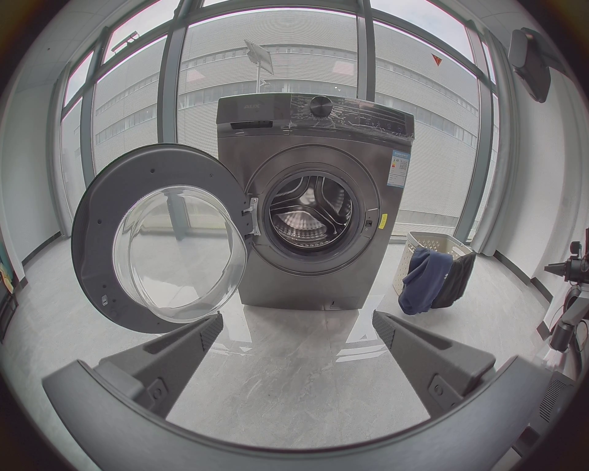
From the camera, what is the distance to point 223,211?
1.095 ft

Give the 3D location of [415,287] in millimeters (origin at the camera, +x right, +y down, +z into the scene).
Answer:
(558, 242, 602)

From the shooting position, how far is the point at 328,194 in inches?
29.20

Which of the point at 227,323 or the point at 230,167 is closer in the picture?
the point at 230,167

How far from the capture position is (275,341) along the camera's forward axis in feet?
1.895

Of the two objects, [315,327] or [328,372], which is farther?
[315,327]

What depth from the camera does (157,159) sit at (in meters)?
0.216

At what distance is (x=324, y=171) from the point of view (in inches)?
17.22

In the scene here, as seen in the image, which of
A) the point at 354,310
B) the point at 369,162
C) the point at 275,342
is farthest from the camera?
the point at 354,310

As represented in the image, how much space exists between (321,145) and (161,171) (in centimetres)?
38.5

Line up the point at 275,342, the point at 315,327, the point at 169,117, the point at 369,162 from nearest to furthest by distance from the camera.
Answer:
the point at 369,162
the point at 275,342
the point at 315,327
the point at 169,117

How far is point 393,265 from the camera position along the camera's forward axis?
41.92 inches

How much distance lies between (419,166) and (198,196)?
5.330 ft

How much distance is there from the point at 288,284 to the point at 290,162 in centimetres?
45.8

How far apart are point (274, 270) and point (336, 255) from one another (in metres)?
0.244

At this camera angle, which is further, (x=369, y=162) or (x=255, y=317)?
(x=255, y=317)

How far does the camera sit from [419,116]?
90.4 cm

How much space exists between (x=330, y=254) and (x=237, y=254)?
0.330 metres

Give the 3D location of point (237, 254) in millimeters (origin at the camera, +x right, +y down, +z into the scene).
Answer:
(-139, 49, 379)

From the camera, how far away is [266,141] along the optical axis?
1.313ft

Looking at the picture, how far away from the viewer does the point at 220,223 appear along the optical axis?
34.2 cm

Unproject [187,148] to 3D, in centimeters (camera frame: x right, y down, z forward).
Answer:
(-22.0, -17.9, 26.5)

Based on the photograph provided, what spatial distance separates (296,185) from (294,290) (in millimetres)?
472
